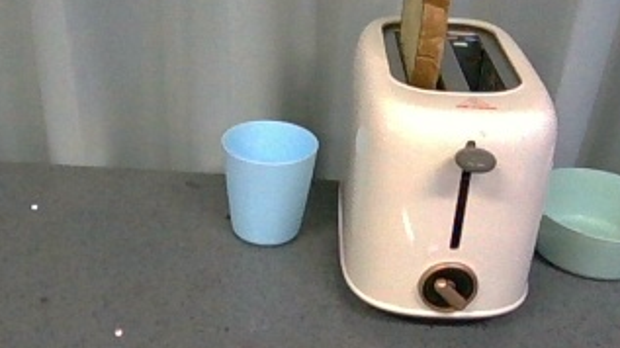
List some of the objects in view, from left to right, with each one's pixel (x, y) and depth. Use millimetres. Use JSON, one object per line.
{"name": "blue cup", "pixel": [268, 165], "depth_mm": 585}
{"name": "cream toaster", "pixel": [442, 188], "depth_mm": 482}

